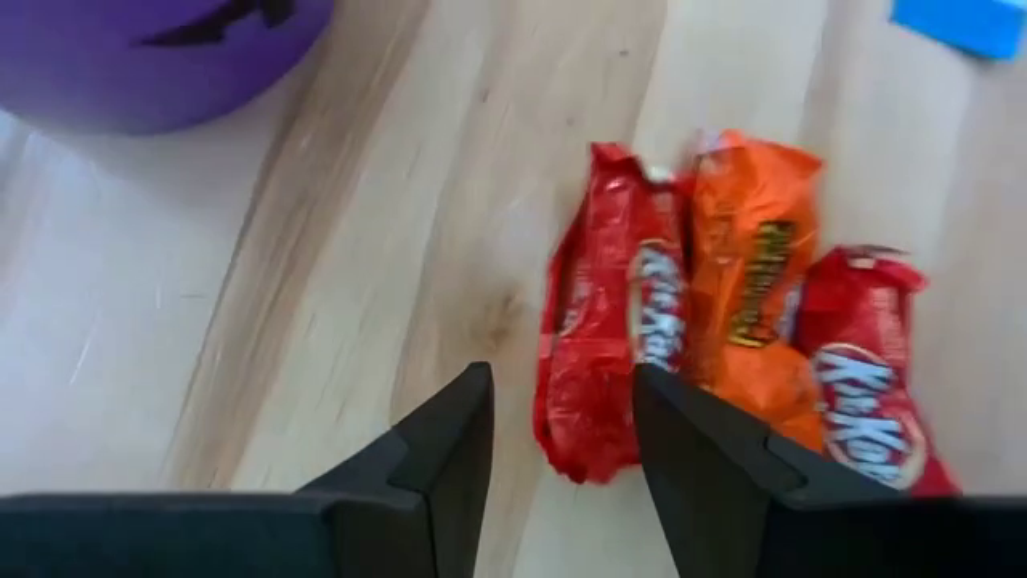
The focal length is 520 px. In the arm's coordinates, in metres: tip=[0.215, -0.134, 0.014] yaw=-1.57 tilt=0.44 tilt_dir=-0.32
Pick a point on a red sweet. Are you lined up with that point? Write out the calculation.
Red sweet: pixel (608, 362)
Where the gripper would land: (562, 382)
Offset right in the image ≈ 0.010 m
Offset up in the image ≈ 0.005 m
Image right, in the arm's axes = (cos(yaw), sin(yaw)) = (cos(-1.57), sin(-1.57)) = (0.001, -1.000)
Image up, in the arm's axes = (-sin(yaw), cos(yaw)) = (1.000, 0.001)
Move = offset right × image right + offset up × image up = 0.010 × (0.001, -1.000) + 0.005 × (1.000, 0.001) = (0.005, -0.010) m
New position = tip + move = (0.215, -0.134) + (0.005, -0.010) = (0.220, -0.144) m
Distance to move = √(0.005² + (-0.010)²) = 0.011 m
Lined up (within 0.02 m)? 0.011 < 0.02, so yes
